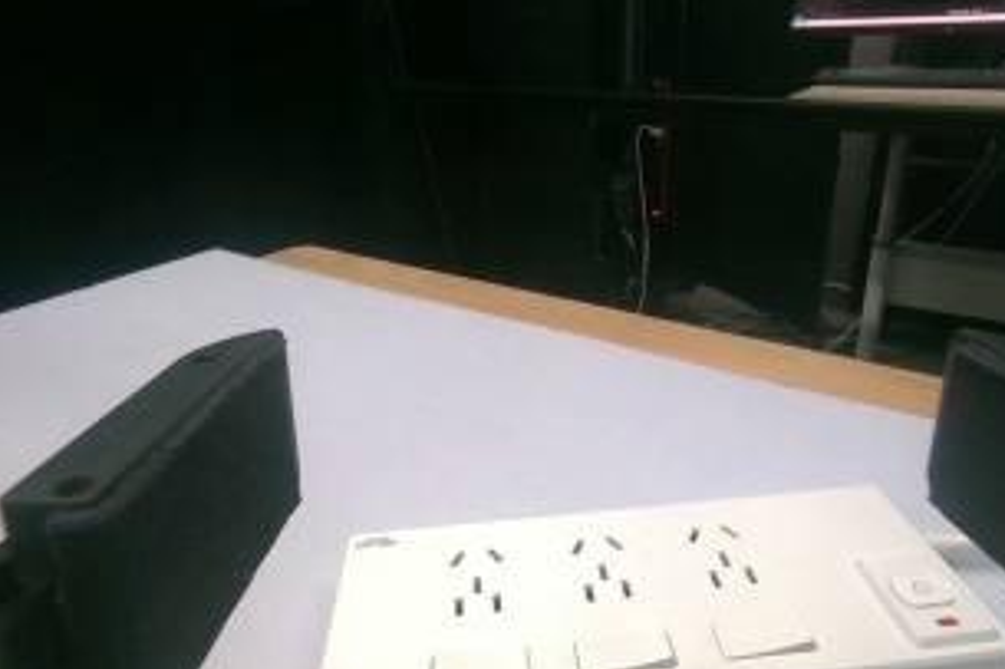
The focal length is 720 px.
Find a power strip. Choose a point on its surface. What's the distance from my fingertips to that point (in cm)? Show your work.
Where the fingertips would meet: at (589, 354), depth ≈ 11.2 cm
Power strip: at (779, 601), depth ≈ 23.9 cm
Forward = object depth − fingertip depth = 23.9 − 11.2 = 12.7 cm
Right of the fingertips ≈ 7.4 cm
Down from the fingertips ≈ 9.0 cm
Distance = √(forward² + right² + down²) = √(12.7² + 7.4² + 9.0²) = 17.2 cm
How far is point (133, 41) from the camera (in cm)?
98.1
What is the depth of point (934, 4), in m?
1.405
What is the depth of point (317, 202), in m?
1.336
